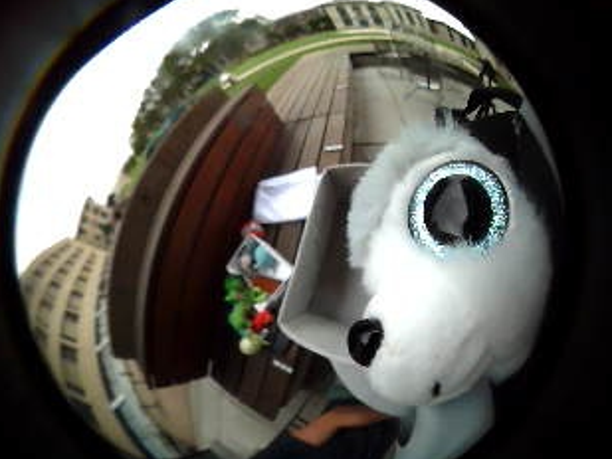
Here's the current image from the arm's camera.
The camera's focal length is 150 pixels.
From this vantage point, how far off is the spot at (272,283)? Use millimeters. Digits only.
787
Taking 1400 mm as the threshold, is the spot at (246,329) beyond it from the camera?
No
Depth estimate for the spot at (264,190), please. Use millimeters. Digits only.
1004
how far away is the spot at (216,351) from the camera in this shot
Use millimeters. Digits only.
746
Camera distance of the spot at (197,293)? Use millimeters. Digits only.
722
